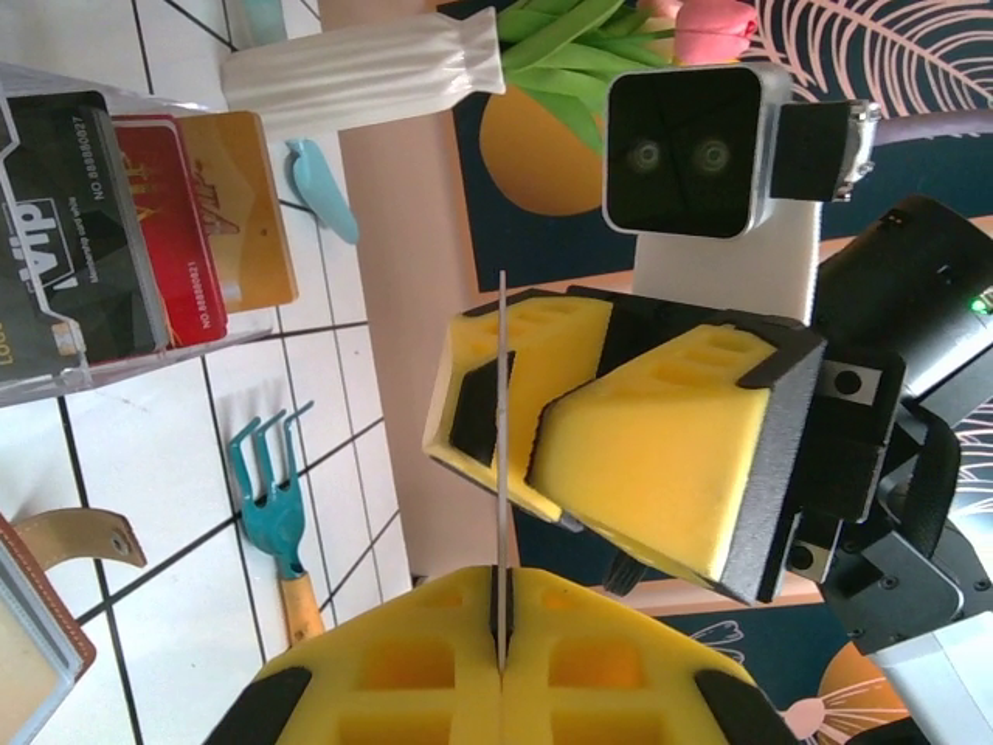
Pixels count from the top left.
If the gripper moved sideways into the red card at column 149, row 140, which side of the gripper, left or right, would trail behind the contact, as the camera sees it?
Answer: Right.
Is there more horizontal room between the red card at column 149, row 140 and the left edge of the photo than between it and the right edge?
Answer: No.
